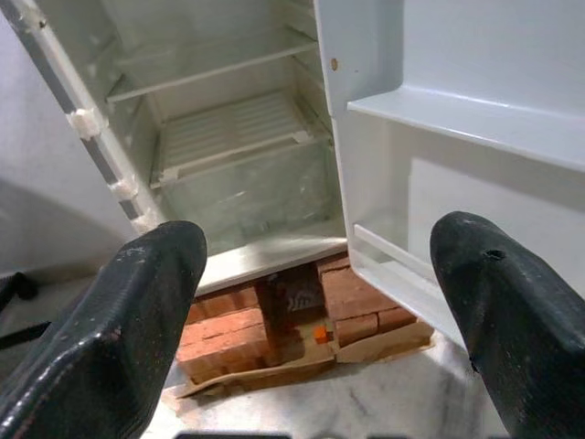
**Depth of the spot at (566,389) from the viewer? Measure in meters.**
0.058

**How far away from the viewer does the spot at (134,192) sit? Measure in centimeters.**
63.8

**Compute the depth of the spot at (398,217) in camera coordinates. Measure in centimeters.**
61.6

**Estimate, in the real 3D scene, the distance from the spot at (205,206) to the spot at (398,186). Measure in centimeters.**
41.3

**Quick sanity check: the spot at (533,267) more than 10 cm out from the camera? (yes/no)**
no

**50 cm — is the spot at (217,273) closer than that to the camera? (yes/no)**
no

